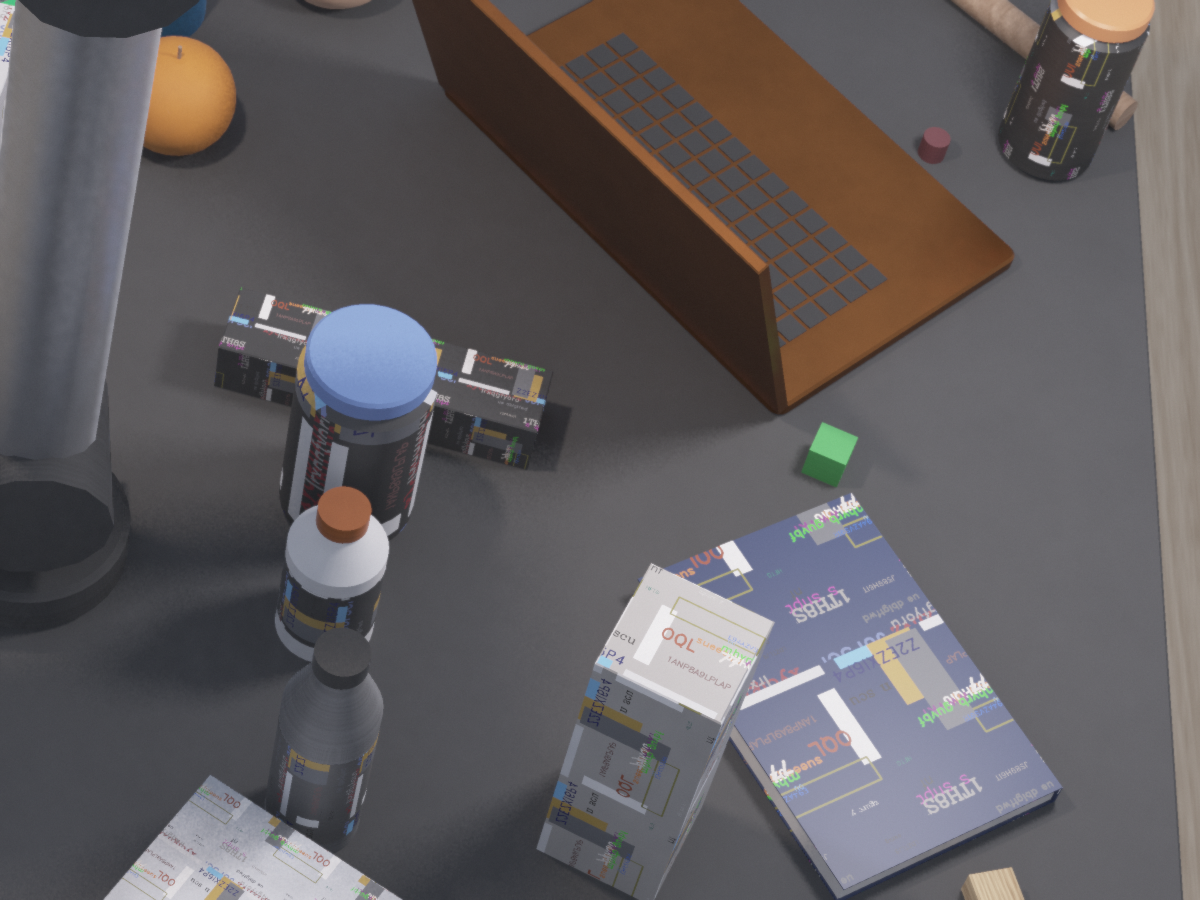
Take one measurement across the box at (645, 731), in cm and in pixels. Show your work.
True size: about 8.2 cm
Edges: (581, 706), (719, 760)
Apparent size = sqrt((719 - 581)^2 + (760 - 706)^2) = 148 px
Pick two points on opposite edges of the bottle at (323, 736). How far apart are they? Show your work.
True size: about 5.3 cm
Edges: (277, 727), (375, 748)
Apparent size = sqrt((375 - 277)^2 + (748 - 727)^2) = 100 px
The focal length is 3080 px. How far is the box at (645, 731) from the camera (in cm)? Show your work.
Depth = focal length * true size / apparent size = 3080 * 8.2 / 148 = 170.6 cm
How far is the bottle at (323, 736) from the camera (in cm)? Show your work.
Depth = focal length * true size / apparent size = 3080 * 5.3 / 100 = 163.2 cm
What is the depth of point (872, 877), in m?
1.764
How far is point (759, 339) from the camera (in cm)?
186.3
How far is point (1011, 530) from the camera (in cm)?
194.1
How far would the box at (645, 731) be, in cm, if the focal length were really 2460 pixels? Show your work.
Depth = focal length * true size / apparent size = 2460 * 8.2 / 148 = 136.3 cm
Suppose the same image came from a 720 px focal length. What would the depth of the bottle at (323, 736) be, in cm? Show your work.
Depth = focal length * true size / apparent size = 720 * 5.3 / 100 = 38.2 cm
